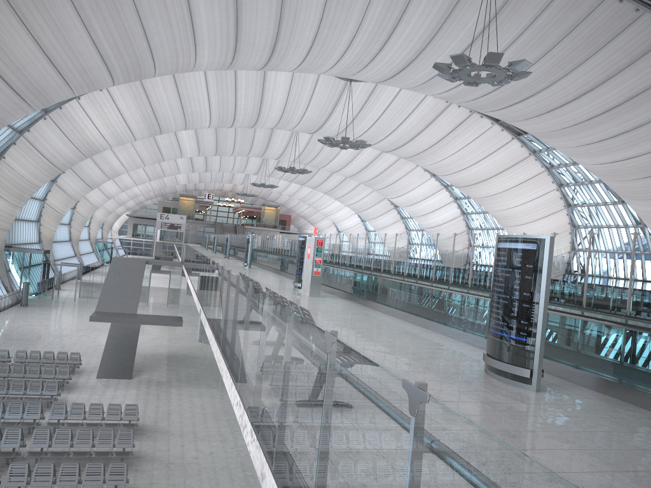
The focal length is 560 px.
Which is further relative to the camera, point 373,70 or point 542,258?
point 373,70

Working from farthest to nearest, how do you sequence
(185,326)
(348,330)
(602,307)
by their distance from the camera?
1. (185,326)
2. (348,330)
3. (602,307)

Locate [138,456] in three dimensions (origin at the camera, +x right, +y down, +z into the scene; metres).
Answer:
(-5.37, 6.10, 16.18)

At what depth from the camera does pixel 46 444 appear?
594 inches

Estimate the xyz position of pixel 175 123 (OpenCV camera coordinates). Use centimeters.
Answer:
(-1203, -968, 4531)

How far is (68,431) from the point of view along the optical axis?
1536 centimetres

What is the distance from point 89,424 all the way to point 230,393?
43.9 ft

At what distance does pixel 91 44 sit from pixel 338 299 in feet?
55.1

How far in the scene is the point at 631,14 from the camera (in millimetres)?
26436

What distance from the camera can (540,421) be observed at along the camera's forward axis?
215 inches

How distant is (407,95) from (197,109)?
16.3 meters

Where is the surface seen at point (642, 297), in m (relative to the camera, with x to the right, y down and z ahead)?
(4.84, 0.82, 8.61)

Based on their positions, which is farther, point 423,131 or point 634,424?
point 423,131

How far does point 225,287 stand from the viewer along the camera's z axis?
756cm

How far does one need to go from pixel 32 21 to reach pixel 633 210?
40.0 metres

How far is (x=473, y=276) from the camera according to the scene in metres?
13.4

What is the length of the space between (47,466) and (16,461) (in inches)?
110

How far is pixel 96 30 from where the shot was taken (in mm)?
24102

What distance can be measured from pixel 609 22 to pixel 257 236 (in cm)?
2964

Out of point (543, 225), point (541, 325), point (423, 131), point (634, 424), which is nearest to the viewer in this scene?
point (634, 424)

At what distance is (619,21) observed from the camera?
26.8 m

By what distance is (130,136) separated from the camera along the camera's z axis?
44877 mm

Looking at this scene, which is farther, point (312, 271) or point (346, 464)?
point (312, 271)
